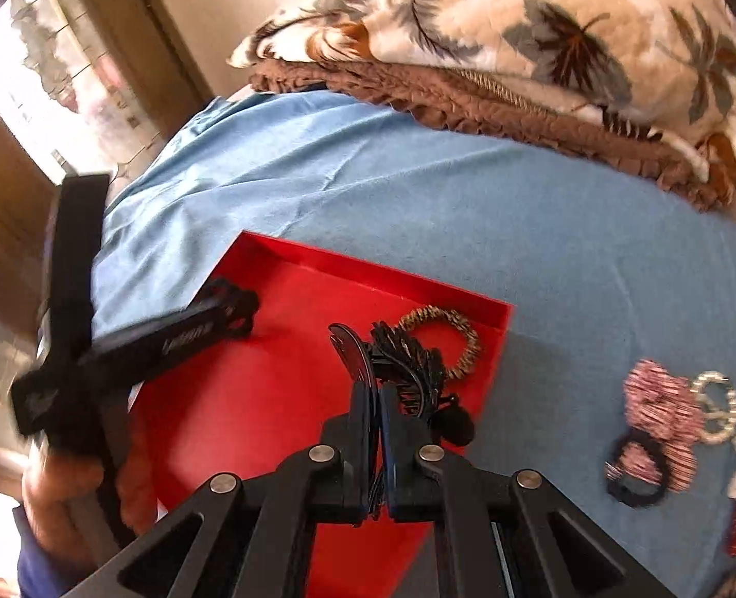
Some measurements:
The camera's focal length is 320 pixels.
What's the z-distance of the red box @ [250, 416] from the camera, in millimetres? 215 mm
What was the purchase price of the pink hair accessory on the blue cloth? The photo does not permit one to tell the purchase price of the pink hair accessory.
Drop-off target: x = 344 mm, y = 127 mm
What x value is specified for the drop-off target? The specified x value for the drop-off target is 344 mm.
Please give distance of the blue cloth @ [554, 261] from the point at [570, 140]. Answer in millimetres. 186 mm
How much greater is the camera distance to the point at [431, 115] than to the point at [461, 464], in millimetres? 290 mm
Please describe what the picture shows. A black gripper is positioned over an open red box containing hair accessories on a blue cloth, with more hair accessories to the right, a patterned blanket at the top, and a hand holding a black device on the left.
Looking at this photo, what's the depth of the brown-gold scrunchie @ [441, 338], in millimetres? 218 mm
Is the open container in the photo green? No, the open container is red.
